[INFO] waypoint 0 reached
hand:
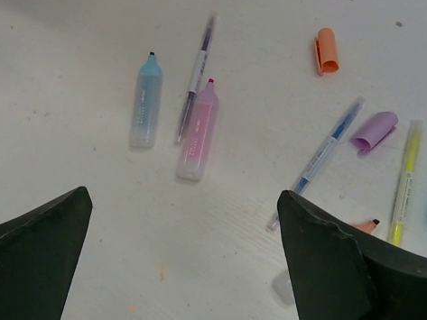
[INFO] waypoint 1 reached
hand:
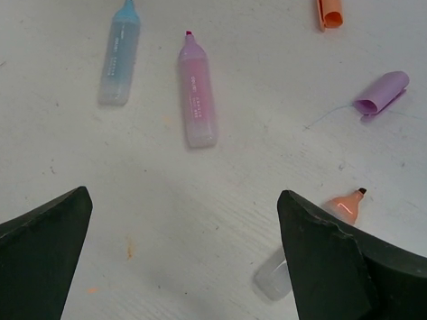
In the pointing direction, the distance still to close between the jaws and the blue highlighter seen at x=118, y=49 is 0.176 metres.
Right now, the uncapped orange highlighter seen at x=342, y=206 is 0.155 metres from the gripper tips.
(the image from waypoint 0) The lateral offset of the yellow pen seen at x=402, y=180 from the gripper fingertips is 0.187 metres right.
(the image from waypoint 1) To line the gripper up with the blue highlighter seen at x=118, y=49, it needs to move 0.061 metres left.
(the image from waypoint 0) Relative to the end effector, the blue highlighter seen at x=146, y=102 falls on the left.
